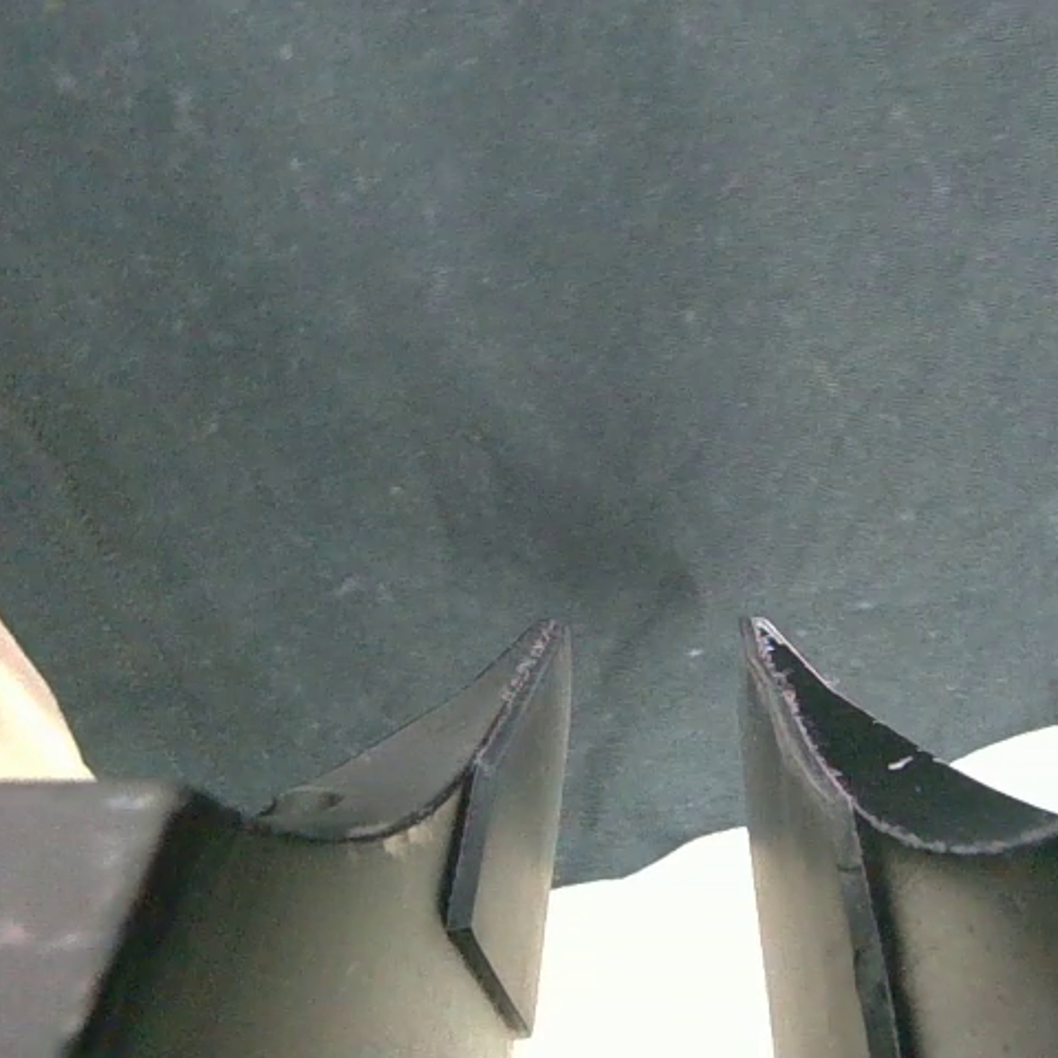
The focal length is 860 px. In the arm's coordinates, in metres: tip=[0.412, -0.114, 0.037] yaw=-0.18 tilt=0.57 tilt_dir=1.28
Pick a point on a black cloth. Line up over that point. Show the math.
Black cloth: pixel (375, 336)
Where the gripper would land: (643, 604)
Offset right in the picture ≈ -0.044 m
Offset up in the picture ≈ 0.052 m
Picture right, in the arm's axes = (cos(yaw), sin(yaw)) = (cos(-0.18), sin(-0.18)) = (0.984, -0.179)
Picture up, in the arm's axes = (-sin(yaw), cos(yaw)) = (0.179, 0.984)
Move = offset right × picture right + offset up × picture up = -0.044 × (0.984, -0.179) + 0.052 × (0.179, 0.984) = (-0.034, 0.059) m
New position = tip + move = (0.412, -0.114) + (-0.034, 0.059) = (0.378, -0.055) m
Distance to move = √((-0.034)² + 0.059²) = 0.068 m
Lined up to begin with (within 0.02 m)? 0.068 ≥ 0.02, so no
